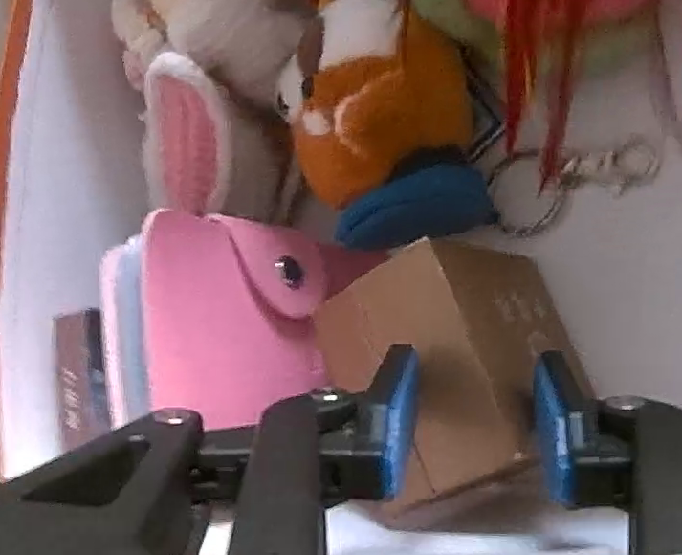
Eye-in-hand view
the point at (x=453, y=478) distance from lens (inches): 5
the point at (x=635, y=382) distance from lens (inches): 7
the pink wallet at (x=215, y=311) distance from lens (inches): 8
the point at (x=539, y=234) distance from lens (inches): 8
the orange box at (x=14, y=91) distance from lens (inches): 9
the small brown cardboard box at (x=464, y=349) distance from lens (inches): 5
